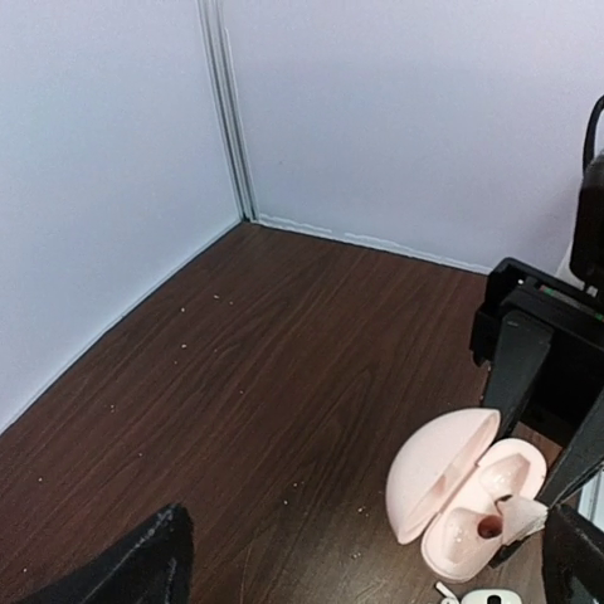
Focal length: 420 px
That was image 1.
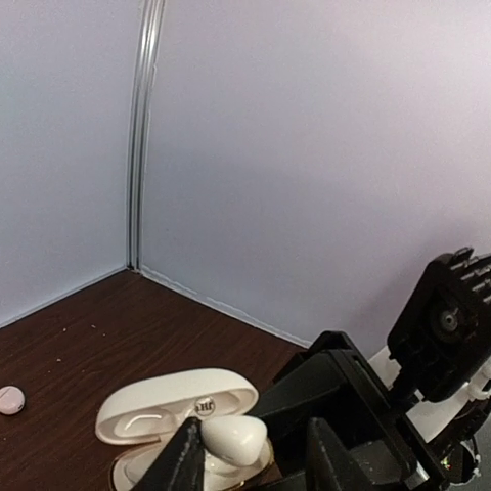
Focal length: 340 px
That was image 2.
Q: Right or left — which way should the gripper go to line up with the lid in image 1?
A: Right
